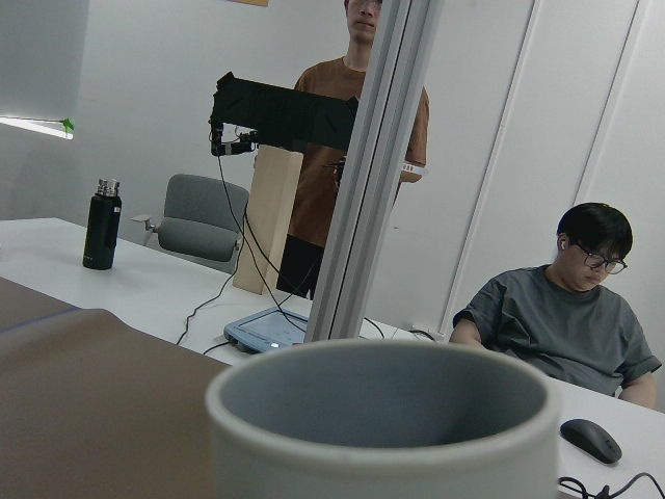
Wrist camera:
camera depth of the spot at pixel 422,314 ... 2.50 m
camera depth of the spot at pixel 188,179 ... 2.57 m
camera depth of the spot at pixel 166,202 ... 2.57 m
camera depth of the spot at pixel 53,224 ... 1.51 m
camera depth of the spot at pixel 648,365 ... 1.45 m
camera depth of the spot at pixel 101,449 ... 0.44 m
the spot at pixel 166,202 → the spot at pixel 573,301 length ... 2.00 m
